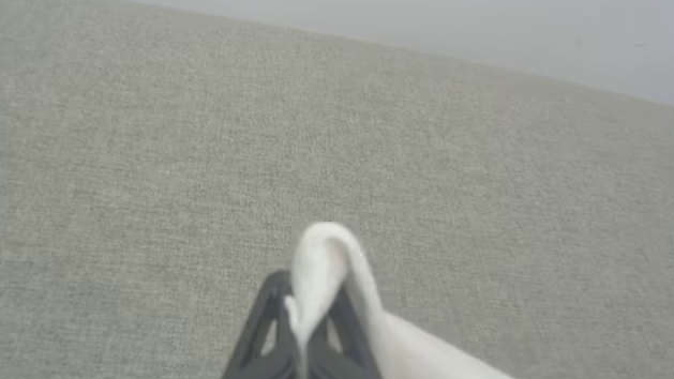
camera-to-spot at pixel (639, 127) minus camera-to-spot at pixel (631, 311) in centimeters? Digits only.

14.3

Which of these is closer to the viewer: the spot at pixel (459, 35) or the spot at pixel (288, 195)?

spot at pixel (288, 195)

which one is more distant the spot at pixel (89, 21) or the spot at pixel (625, 27)

spot at pixel (625, 27)

From the camera, how far is the spot at pixel (250, 9) in centimeters? Digits only.

55.2

Find the distance between the spot at pixel (459, 35) and the spot at pixel (639, 127). Answer in centimeters. Digits only.

25.8

I'd like to know the distance between the spot at pixel (288, 195) and the spot at pixel (625, 27). Answer in centimeters. Digits only.

51.0

